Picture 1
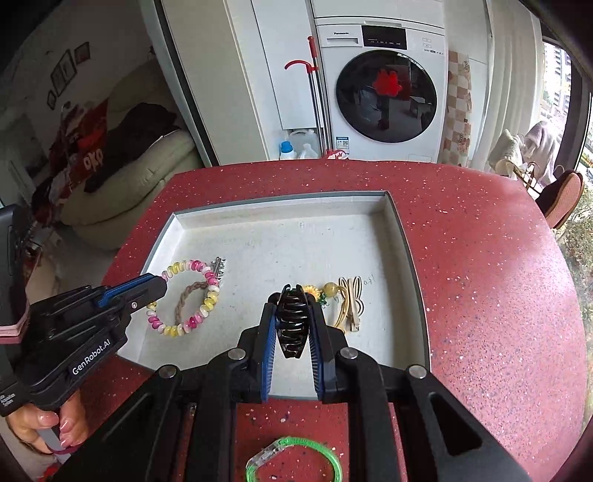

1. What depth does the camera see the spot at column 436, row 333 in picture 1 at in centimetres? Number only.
17.0
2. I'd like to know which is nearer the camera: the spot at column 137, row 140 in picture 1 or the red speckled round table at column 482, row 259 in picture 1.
red speckled round table at column 482, row 259 in picture 1
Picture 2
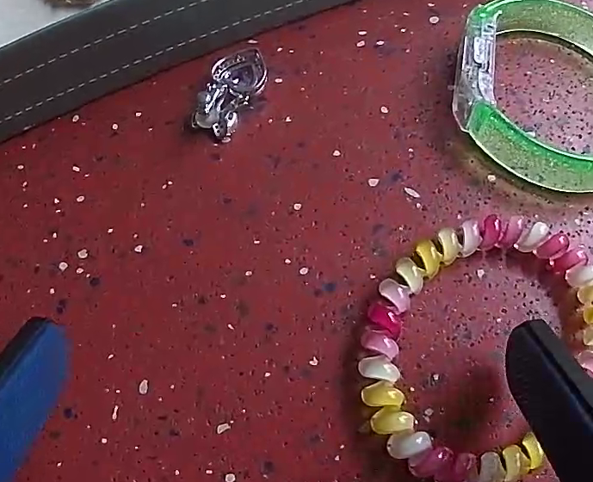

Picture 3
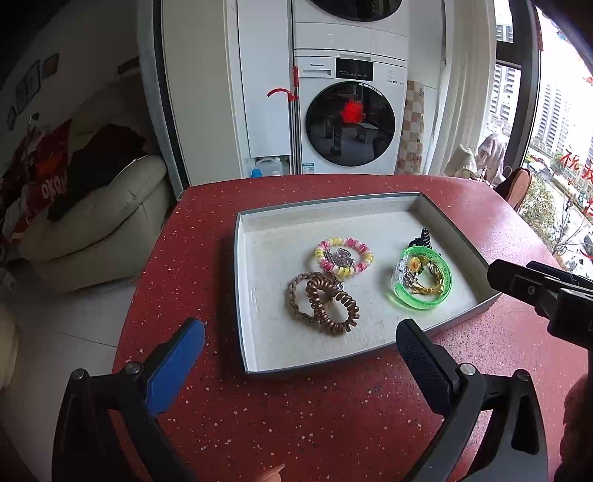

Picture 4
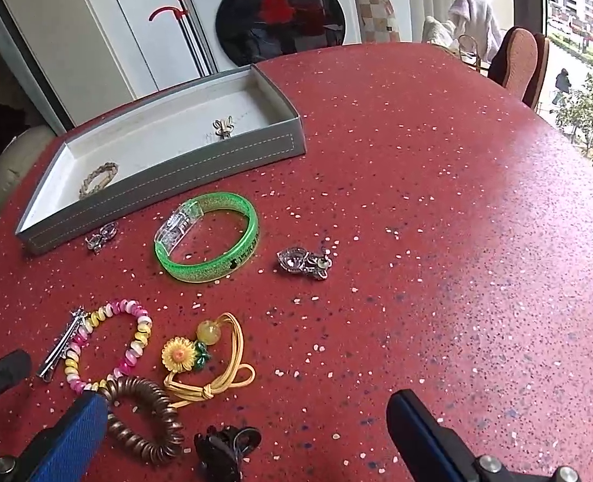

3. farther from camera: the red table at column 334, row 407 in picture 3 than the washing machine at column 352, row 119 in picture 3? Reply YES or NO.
NO
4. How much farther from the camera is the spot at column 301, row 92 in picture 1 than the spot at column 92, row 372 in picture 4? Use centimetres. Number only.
76.1
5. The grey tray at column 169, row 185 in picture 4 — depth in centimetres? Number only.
27.0
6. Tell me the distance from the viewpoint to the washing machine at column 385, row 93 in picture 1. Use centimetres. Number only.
80.2
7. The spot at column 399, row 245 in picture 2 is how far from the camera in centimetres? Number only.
14.1
